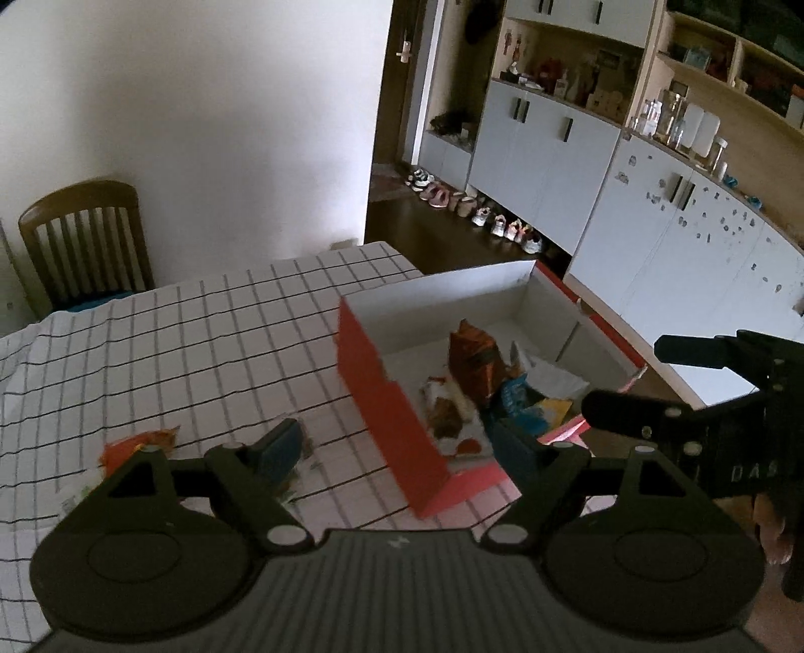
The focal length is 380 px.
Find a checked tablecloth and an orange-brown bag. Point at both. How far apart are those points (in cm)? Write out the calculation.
Checked tablecloth: at (200, 342), depth ~ 43.7 cm
Orange-brown bag: at (475, 359), depth ~ 38.5 cm
Difference in the image plane ~ 33.3 cm
Depth difference = 43.7 - 38.5 = 5.2 cm
Distance = sqrt(difference in the image plane**2 + depth difference**2) = sqrt(33.3**2 + 5.2**2) = 33.7 cm
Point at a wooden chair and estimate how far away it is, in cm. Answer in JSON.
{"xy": [85, 241], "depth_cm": 80.4}
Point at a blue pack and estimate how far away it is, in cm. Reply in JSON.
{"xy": [517, 407], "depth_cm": 37.7}
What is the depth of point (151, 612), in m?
0.035
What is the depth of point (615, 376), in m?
0.389
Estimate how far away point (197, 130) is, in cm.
84.3
